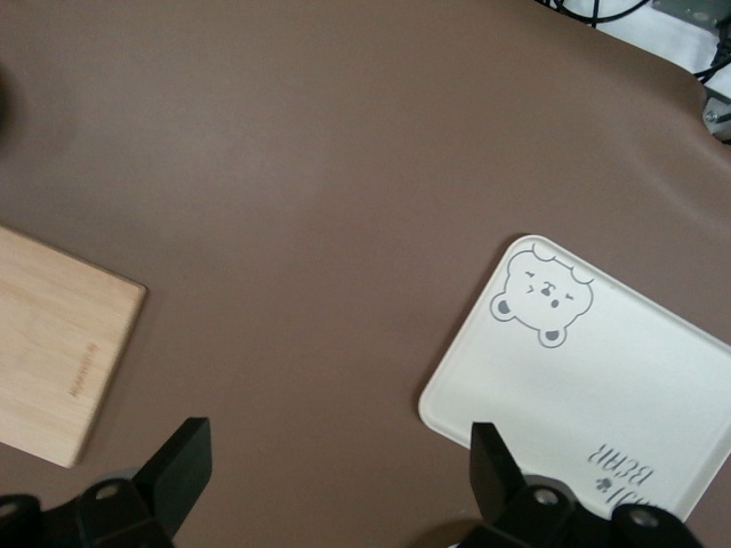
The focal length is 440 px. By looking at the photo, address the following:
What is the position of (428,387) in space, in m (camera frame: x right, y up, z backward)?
(0.073, -0.133, -0.543)

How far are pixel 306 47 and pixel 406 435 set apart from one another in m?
0.479

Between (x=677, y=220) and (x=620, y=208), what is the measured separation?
0.245 feet

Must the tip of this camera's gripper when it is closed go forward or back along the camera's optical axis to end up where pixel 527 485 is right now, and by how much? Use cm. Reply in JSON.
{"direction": "back", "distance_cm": 4.9}

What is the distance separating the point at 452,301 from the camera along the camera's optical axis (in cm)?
53.9

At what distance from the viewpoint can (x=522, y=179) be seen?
52.9 centimetres

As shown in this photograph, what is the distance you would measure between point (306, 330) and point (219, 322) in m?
0.104

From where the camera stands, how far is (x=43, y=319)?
50.9cm

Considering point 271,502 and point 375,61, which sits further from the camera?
point 271,502

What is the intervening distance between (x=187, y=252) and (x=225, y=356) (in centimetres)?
13.2

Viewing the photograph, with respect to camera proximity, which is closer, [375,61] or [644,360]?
[375,61]

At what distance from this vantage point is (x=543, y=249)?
53.4 centimetres

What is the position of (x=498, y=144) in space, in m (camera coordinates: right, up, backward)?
(0.154, 0.160, -0.524)

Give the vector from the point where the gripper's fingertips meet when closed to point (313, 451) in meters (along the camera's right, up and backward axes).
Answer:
(-0.059, -0.153, -0.385)

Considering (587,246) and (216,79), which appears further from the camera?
(587,246)

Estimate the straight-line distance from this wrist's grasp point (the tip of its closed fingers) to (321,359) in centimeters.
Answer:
38.0

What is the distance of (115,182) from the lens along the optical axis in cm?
51.2

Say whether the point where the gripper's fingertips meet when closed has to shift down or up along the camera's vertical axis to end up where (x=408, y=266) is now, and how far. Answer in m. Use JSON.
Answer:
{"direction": "up", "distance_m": 0.077}

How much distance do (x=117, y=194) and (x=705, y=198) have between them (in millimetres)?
707

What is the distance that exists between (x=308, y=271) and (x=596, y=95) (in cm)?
40.1

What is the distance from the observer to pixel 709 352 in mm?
553

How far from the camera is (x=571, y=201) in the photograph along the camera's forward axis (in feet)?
1.749

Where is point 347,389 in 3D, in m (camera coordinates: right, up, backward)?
(-0.026, -0.136, -0.544)

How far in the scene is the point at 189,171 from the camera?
0.513m

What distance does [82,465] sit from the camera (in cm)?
54.0
